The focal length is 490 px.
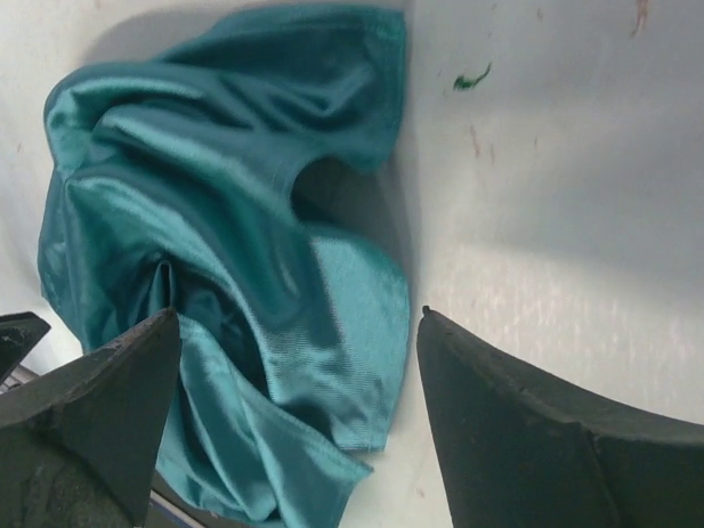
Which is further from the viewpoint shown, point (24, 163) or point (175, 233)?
point (24, 163)

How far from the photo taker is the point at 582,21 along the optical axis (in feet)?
0.428

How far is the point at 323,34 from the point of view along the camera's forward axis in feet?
0.561

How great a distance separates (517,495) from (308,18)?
0.517 ft

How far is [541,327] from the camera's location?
16.8 cm

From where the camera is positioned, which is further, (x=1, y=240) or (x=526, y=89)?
(x=1, y=240)

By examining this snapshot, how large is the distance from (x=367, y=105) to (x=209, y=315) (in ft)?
0.465

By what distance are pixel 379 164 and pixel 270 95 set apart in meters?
0.049

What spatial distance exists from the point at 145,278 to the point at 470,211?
7.54 inches

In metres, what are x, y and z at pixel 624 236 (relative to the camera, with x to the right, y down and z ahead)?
(0.075, -0.008, 0.144)

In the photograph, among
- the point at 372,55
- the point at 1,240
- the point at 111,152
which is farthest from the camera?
the point at 1,240

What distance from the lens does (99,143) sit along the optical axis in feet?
0.777

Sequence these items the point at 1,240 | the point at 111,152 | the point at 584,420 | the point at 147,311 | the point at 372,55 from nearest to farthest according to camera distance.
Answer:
the point at 584,420 < the point at 372,55 < the point at 111,152 < the point at 147,311 < the point at 1,240

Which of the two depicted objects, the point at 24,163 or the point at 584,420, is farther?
the point at 24,163

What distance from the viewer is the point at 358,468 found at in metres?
0.236

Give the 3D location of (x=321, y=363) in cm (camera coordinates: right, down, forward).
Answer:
(-1.5, 4.5, 22.5)

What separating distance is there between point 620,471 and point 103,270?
0.259 meters

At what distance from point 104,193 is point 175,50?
8.0cm

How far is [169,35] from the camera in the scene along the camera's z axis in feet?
0.710

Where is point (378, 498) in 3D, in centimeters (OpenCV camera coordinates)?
(1.3, 12.0, 25.4)

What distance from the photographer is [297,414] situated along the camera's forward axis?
22.9 centimetres

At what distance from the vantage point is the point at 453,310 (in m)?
0.185

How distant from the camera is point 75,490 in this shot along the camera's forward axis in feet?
0.249
